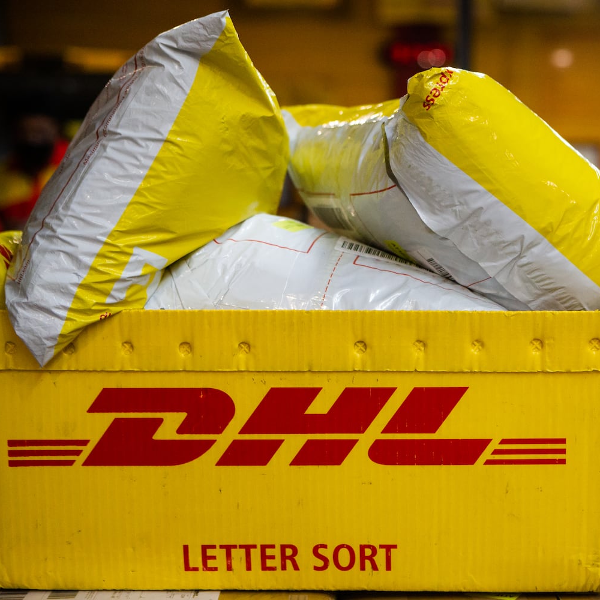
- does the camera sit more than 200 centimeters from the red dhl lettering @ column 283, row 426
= No.
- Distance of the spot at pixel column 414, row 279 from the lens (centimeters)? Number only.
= 75.6
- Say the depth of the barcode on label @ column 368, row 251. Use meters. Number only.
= 0.791
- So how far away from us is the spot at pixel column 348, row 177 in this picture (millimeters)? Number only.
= 791
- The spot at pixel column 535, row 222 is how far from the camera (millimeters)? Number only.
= 705
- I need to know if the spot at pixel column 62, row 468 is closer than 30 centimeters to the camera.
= No.
